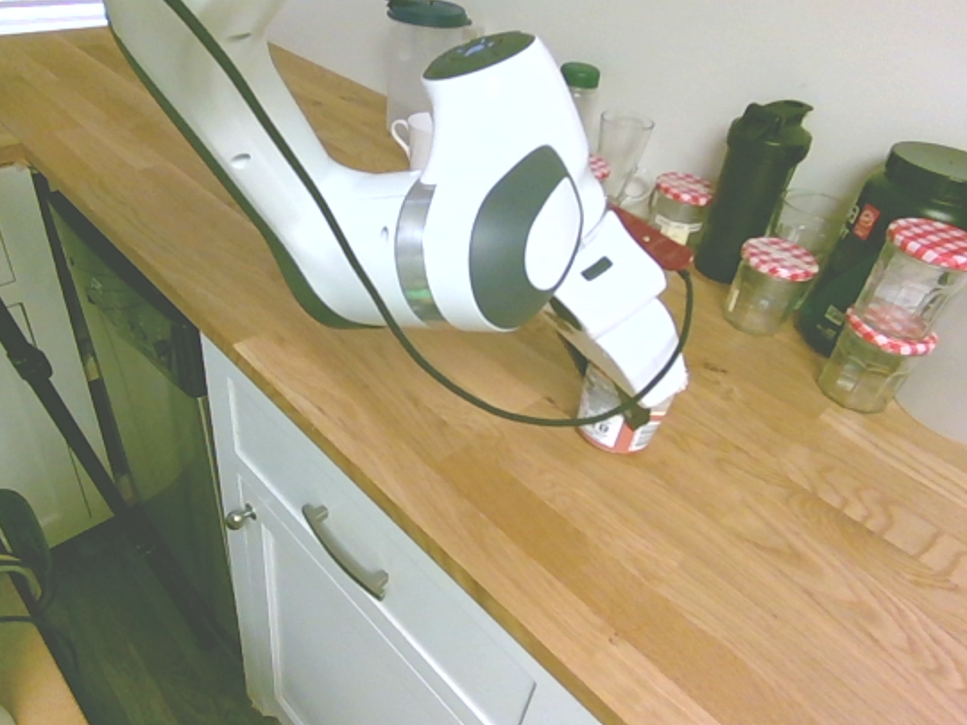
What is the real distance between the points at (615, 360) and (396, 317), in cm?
15.0
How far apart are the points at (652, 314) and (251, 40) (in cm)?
29.3
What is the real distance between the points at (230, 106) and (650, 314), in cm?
28.3
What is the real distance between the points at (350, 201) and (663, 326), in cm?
21.5
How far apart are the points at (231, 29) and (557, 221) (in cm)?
19.3
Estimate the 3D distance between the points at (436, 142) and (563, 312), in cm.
14.7
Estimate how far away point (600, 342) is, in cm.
46.2
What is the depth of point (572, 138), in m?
0.42
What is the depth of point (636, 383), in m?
0.47
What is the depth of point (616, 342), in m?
0.46
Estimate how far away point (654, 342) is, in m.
0.46
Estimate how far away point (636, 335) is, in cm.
45.8
